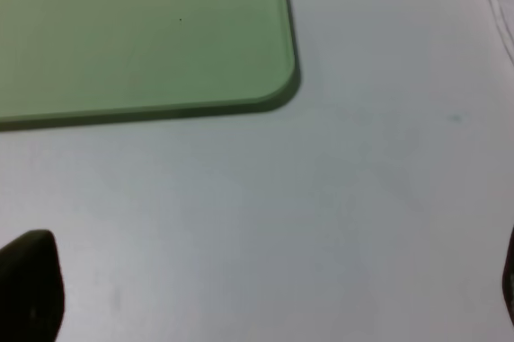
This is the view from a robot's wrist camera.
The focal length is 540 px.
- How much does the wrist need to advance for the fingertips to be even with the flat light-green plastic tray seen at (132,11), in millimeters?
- about 332 millimeters
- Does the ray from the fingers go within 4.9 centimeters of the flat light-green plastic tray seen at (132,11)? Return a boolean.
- false
